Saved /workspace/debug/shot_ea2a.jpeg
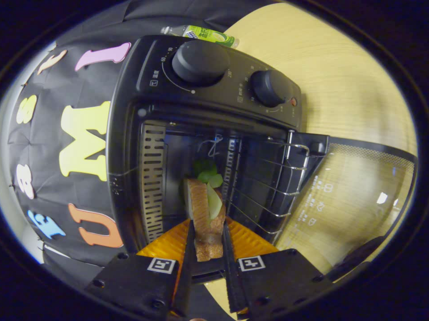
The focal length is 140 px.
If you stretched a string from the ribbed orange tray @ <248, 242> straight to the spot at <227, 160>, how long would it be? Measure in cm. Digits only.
15.4
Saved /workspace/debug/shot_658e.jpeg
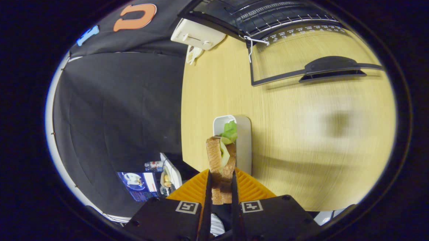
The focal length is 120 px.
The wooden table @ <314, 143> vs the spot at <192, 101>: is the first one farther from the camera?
No.
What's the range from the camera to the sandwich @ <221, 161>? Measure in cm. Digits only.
12.3
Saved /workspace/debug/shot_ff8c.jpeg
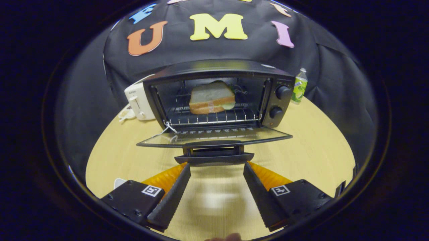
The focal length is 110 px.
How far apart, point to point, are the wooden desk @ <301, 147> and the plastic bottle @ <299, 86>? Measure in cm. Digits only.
33.0
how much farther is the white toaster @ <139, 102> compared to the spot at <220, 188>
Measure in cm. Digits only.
12.5
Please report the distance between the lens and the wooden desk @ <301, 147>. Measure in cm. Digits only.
22.2
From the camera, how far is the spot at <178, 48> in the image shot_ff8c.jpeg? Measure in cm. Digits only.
46.7
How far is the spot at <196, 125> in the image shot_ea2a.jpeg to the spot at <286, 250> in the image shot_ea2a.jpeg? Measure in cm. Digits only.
11.5
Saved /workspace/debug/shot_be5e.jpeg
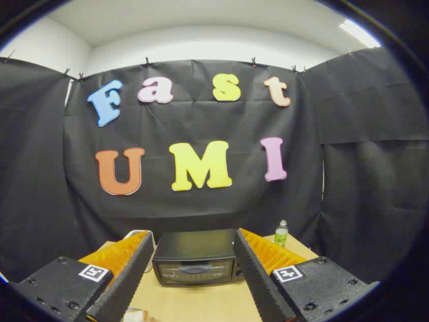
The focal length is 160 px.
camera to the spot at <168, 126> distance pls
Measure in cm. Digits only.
93.0
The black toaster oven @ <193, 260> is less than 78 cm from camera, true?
Yes.
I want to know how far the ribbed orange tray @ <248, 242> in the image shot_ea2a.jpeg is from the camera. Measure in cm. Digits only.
8.6
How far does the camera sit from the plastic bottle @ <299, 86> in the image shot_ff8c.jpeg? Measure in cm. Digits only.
35.7
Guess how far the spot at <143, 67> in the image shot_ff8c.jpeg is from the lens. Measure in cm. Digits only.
49.2
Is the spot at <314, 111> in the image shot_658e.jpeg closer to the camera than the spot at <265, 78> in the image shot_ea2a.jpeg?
No.
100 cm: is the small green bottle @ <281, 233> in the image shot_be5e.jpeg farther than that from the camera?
No.
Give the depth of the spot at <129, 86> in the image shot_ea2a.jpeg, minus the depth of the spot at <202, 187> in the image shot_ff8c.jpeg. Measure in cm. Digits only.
-11.0
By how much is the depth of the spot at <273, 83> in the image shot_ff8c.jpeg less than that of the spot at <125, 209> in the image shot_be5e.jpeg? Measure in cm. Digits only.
60.9
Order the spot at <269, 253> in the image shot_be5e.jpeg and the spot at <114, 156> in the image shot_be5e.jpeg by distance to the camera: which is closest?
spot at <269, 253> in the image shot_be5e.jpeg
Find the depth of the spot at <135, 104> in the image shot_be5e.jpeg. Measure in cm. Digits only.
90.0
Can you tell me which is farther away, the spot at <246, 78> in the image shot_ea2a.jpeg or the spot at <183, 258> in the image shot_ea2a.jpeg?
spot at <246, 78> in the image shot_ea2a.jpeg
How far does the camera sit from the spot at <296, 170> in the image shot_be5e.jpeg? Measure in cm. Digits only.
103.7
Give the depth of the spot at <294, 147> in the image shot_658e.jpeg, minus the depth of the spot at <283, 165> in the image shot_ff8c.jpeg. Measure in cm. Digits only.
-3.8
